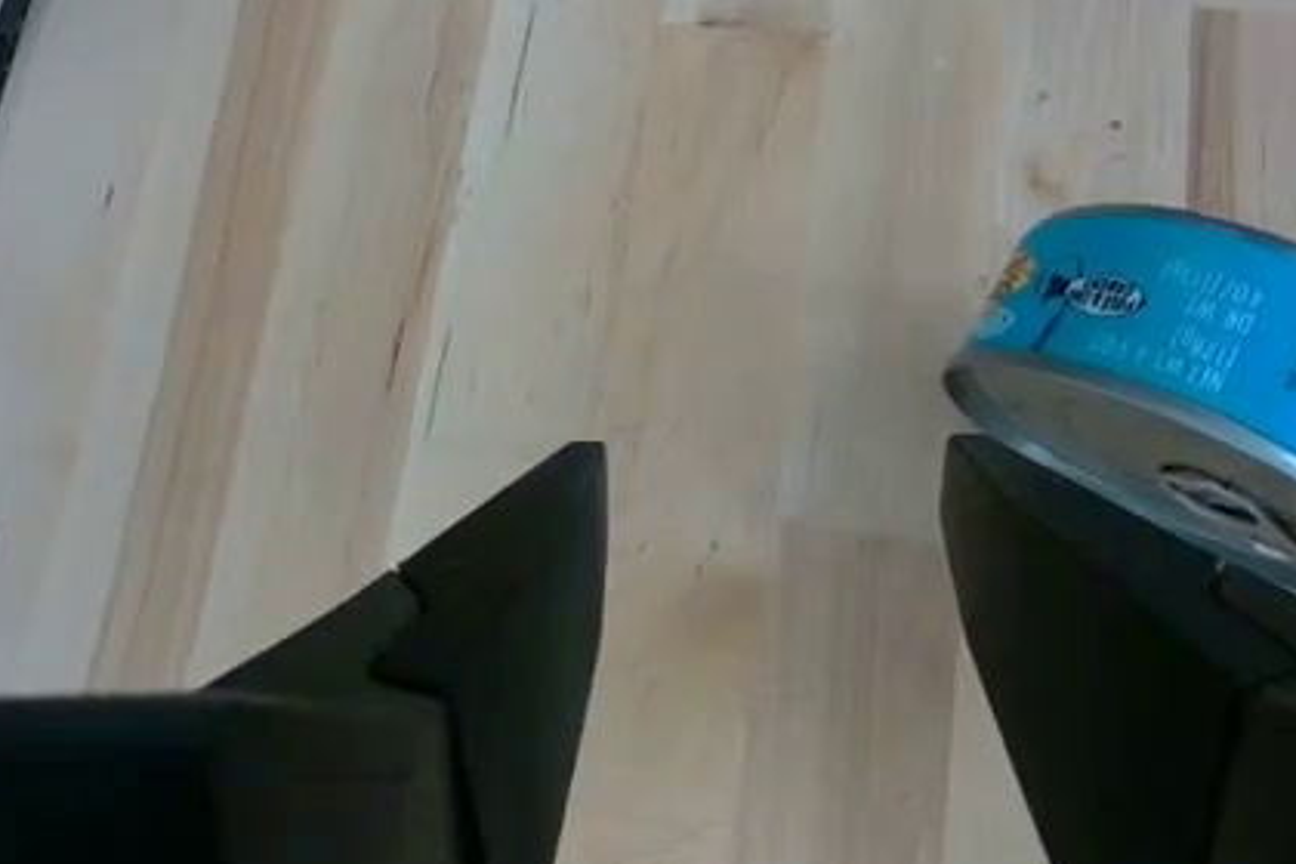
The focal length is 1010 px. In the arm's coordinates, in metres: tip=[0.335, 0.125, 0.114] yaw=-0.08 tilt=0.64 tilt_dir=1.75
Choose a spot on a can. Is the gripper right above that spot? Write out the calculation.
Can: at (1235, 393)
Going straight down, the gripper lands at: (848, 542)
Gap right in the picture: about 0.059 m
Gap up in the picture: about 0.017 m
Picture right, in the arm's axes = (cos(yaw), sin(yaw)) = (cos(-0.08), sin(-0.08)) = (0.997, -0.080)
Picture up, in the arm's axes = (-sin(yaw), cos(yaw)) = (0.080, 0.997)
Move = gap right * picture right + gap up * picture up = 0.059 * (0.997, -0.080) + 0.017 * (0.080, 0.997) = (0.060, 0.012) m
Goal = tip + move = (0.335, 0.125) + (0.060, 0.012) = (0.395, 0.137) m
Length of the move = sqrt(0.060^2 + 0.012^2) = 0.061 m
Lined up (within 0.02 m)? 0.061 >= 0.02, so no
